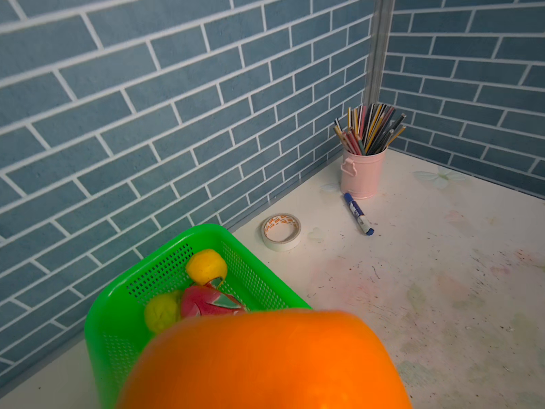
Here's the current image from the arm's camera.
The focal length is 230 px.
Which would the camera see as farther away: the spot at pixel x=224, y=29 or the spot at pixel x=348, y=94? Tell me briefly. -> the spot at pixel x=348, y=94
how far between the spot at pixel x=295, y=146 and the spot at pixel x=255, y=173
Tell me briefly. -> The distance is about 13.8 centimetres.
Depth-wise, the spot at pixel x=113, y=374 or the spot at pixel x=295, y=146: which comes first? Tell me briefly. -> The spot at pixel x=113, y=374 is closest.
